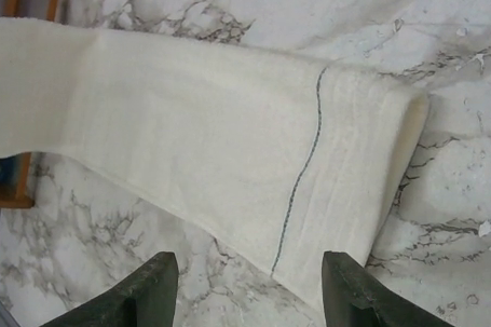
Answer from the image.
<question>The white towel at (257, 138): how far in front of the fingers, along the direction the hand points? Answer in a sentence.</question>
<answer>The white towel at (257, 138) lies ahead of the gripper tips, along the gripper axis, by 18.4 cm.</answer>
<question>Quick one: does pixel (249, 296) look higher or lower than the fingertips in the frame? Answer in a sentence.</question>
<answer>In the frame, pixel (249, 296) appears lower than the fingertips.</answer>
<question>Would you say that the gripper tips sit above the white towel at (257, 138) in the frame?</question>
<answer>No.</answer>
